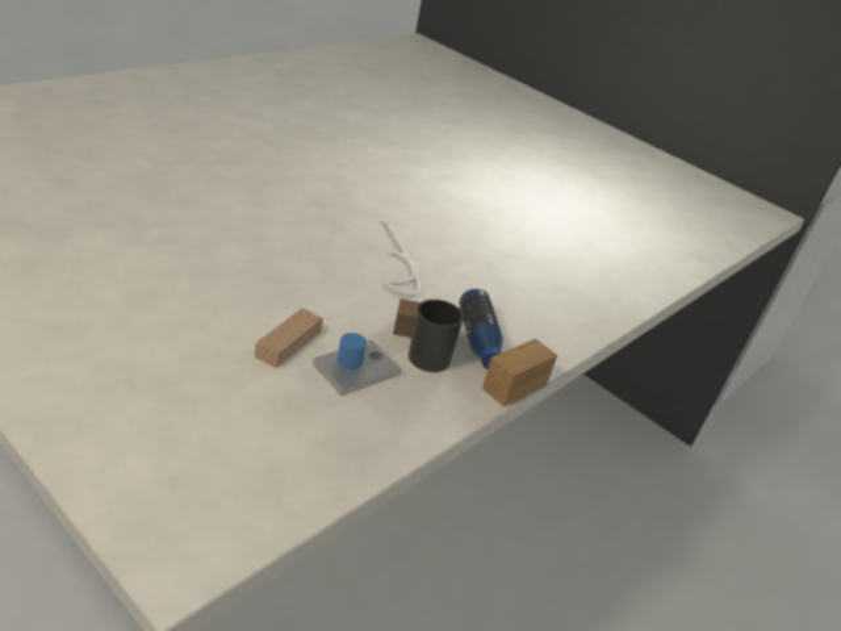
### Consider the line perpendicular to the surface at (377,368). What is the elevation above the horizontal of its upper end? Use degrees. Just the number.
89

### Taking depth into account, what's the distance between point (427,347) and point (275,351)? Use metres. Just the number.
0.20

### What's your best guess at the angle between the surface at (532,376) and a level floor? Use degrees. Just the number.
90

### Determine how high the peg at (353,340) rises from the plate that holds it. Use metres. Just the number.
0.03

